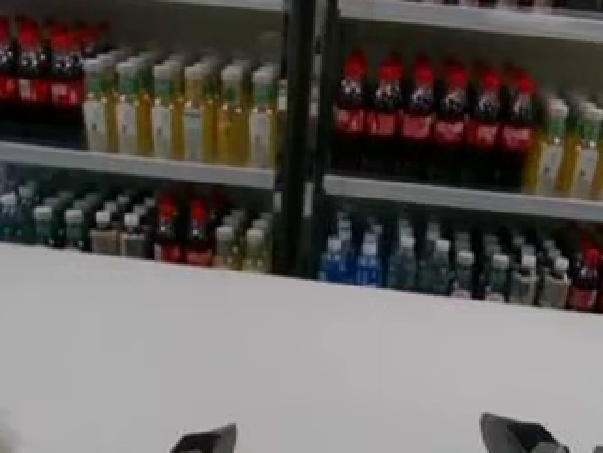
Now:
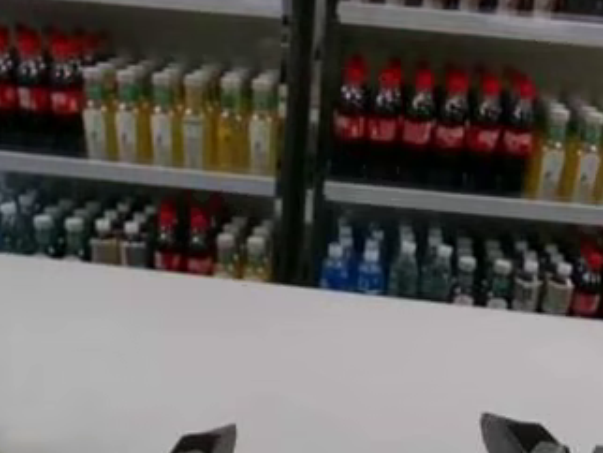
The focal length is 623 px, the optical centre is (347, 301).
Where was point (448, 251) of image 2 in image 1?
[446, 246]
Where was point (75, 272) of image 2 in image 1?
[73, 263]
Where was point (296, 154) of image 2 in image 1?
[296, 148]
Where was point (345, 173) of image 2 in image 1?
[345, 167]
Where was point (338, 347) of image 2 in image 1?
[335, 337]
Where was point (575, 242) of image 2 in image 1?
[573, 237]
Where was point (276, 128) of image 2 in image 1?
[275, 121]
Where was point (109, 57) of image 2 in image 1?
[110, 49]
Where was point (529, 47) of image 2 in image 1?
[528, 43]
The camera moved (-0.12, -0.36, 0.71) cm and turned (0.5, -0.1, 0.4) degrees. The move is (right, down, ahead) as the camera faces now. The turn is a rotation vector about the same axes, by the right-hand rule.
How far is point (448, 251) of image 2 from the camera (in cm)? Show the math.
In image 1: (446, 246)
Lens distortion: small
With the camera's turn undone = (446, 246) rotated by (-0.5, 0.1, -0.4) degrees = (447, 251)
Shift in x = 447 − 448 = -1 px, too small to triangulate
Depth ≈ 138.5 cm
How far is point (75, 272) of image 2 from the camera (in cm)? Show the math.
In image 1: (73, 263)
Lens distortion: small
With the camera's turn undone = (73, 263) rotated by (-0.5, 0.1, -0.4) degrees = (74, 270)
Shift in y = 270 − 272 = -2 px, too small to triangulate
Depth ≈ 65.8 cm
